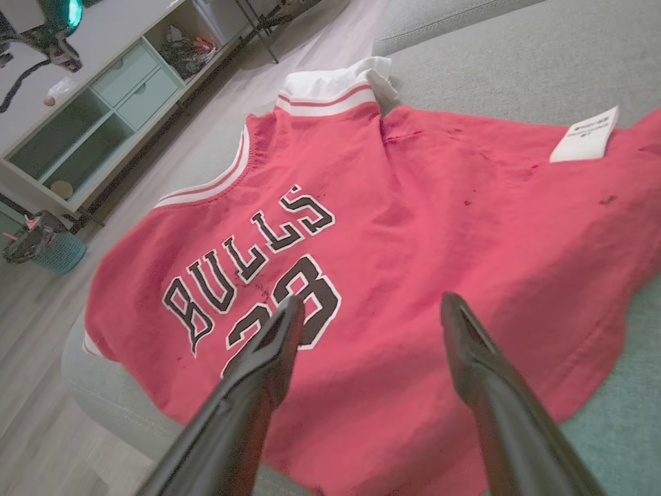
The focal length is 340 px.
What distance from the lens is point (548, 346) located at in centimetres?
13.3

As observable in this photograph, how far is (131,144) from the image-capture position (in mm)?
2156

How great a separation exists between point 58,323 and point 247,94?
1.501m

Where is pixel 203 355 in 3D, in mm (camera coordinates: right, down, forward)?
(-95, 81, 268)

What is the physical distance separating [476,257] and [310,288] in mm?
112

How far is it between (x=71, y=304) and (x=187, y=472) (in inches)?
78.88

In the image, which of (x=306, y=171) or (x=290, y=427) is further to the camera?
(x=306, y=171)

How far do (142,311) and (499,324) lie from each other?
0.267m

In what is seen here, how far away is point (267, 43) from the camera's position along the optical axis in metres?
2.385

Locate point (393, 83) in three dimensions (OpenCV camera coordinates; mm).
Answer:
(65, -168, 341)

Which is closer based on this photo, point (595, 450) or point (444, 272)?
point (595, 450)

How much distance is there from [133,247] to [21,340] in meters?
2.024

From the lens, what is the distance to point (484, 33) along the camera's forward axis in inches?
12.34

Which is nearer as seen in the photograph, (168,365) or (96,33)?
(168,365)

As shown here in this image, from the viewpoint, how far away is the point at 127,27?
7.389 ft

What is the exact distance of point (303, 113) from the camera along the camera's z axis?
352 millimetres

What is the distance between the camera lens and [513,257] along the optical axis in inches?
5.80

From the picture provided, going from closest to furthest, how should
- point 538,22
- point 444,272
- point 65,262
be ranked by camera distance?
1. point 444,272
2. point 538,22
3. point 65,262

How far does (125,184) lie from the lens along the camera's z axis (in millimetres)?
2214

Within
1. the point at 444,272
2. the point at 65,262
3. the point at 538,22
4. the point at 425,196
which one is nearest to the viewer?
the point at 444,272

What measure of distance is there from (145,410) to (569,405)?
1.012 feet

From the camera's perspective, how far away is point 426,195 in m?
0.212

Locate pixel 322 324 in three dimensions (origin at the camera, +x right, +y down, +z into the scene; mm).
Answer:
(-4, 45, 203)
